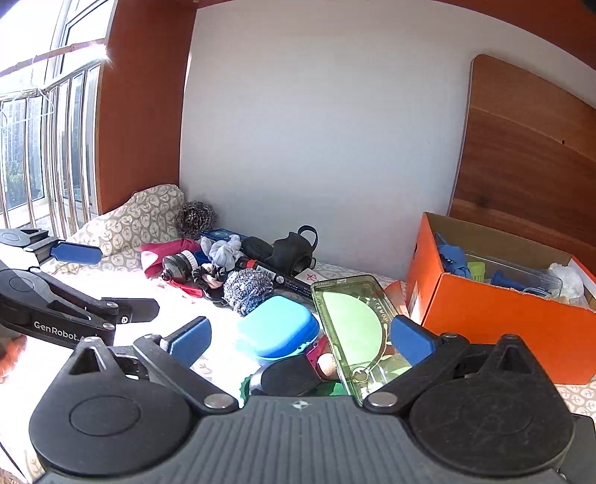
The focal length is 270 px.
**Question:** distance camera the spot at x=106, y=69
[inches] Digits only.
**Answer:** 9.8

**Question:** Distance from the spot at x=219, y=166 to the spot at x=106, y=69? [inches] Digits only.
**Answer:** 10.2

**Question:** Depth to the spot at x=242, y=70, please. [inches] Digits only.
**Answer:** 14.5

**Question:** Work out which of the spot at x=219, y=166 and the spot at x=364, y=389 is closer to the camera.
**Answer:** spot at x=364, y=389

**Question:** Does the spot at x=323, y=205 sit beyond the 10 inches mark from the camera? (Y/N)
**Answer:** Y.

